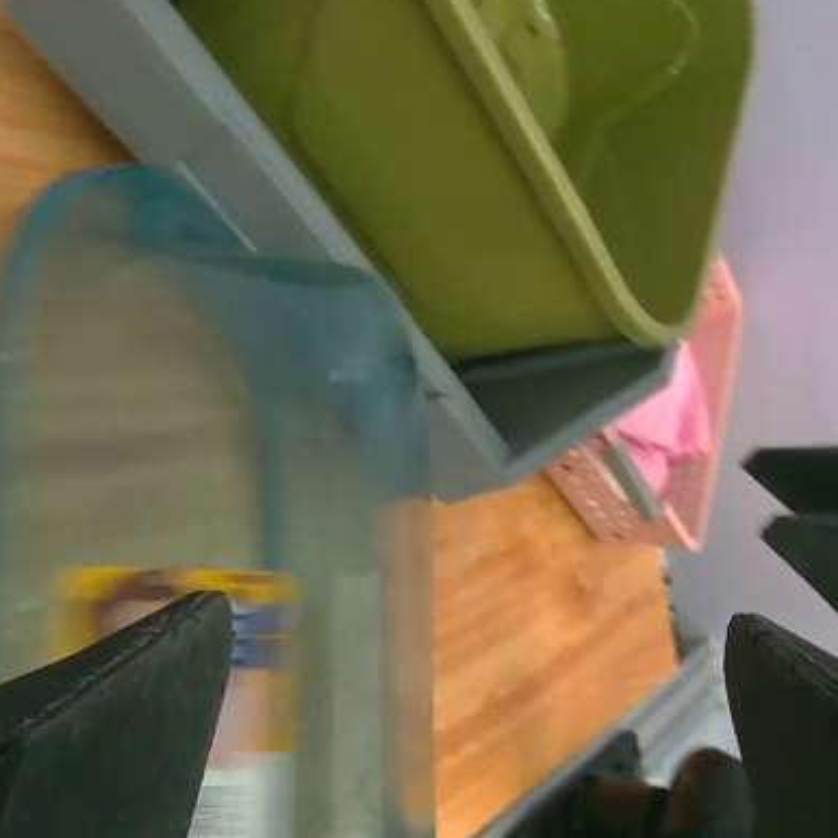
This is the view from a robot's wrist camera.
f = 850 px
Should the grey bin at (120,42) go left or right if it is to be horizontally centred in this photo?
Answer: right
Is the large container at (515,144) within 0.013 metres of where the gripper's forward line would pass? (yes/no)
Answer: No.
Does a 0.1 metres forward stroke of the gripper carry the fingertips past the large container at (515,144)? (yes/no)
Answer: No.
